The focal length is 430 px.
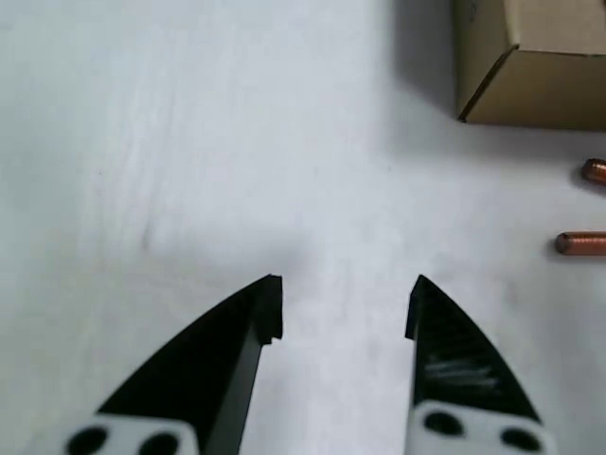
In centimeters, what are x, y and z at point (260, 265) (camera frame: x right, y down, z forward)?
(-1.7, 1.6, 17.7)

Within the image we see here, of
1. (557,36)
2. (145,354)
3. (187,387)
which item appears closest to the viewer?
(187,387)

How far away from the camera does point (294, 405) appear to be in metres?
0.162

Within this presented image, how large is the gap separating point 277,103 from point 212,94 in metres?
0.031

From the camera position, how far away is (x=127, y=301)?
173mm

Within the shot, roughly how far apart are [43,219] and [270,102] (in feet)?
0.366

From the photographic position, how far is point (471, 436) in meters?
0.072

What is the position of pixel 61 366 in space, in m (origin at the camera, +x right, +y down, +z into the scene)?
(-0.094, 0.054, 0.166)

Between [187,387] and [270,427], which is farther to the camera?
[270,427]

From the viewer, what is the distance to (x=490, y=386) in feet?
0.277

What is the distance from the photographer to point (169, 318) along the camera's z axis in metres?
0.171

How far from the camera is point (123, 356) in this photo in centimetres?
16.7

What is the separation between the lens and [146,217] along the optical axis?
0.184m

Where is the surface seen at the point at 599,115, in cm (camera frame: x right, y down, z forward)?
(12.5, -4.7, 18.0)

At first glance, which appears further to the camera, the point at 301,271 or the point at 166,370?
the point at 301,271

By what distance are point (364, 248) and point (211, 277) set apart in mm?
64

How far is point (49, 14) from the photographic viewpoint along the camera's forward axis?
0.707 ft

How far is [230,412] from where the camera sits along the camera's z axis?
87 mm

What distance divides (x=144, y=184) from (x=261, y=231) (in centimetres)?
5.6

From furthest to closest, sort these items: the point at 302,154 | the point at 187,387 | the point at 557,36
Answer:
the point at 302,154
the point at 557,36
the point at 187,387

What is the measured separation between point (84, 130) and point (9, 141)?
0.111 ft

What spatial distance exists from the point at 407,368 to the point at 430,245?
0.165ft
